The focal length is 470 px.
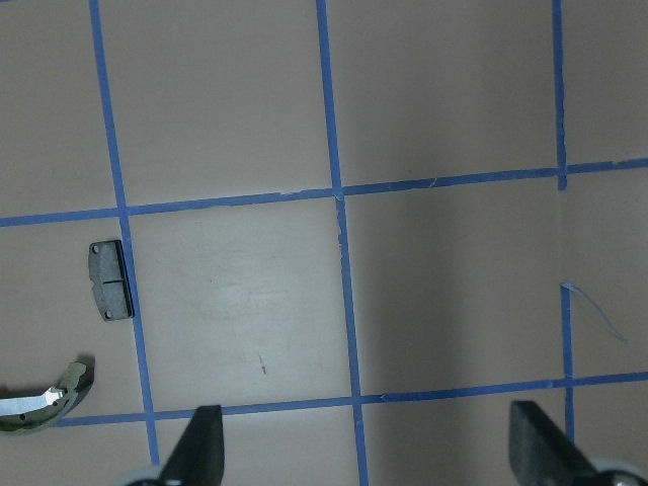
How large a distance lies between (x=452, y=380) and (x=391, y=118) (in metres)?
0.300

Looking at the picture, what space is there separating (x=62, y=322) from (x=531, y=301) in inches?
20.89

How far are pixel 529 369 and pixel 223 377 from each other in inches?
13.72

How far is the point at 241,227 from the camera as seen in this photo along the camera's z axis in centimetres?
52.0

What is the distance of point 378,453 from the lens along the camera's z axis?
1.793ft

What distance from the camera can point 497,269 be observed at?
520 mm

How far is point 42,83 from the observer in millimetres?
506

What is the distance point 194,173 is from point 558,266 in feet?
1.355

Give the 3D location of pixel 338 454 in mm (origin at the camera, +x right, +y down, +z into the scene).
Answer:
(14, 244, 548)

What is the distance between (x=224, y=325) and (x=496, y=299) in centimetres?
30.7

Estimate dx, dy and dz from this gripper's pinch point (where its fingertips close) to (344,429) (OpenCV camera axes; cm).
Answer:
(0.8, 15.7, 38.4)

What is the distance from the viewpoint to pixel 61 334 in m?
0.537

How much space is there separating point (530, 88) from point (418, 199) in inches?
6.49

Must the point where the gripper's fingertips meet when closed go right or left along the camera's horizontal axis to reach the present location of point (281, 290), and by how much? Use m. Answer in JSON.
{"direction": "left", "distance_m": 0.063}

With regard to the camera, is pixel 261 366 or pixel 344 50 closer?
pixel 344 50

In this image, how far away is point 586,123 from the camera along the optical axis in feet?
1.643

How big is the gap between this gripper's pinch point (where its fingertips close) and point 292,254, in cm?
36.9

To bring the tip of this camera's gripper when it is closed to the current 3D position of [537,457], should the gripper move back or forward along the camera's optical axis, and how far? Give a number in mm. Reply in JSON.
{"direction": "back", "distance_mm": 35}

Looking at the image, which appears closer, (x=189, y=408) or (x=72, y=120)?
(x=72, y=120)

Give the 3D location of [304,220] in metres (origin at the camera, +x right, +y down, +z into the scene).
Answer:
(-0.025, -0.027, 0.518)

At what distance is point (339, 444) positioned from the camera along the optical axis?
54.6cm

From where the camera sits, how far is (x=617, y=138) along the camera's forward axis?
1.647 ft

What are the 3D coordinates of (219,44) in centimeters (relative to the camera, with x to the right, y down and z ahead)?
(-11.4, -21.3, 49.9)

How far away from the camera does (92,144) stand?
1.682 ft
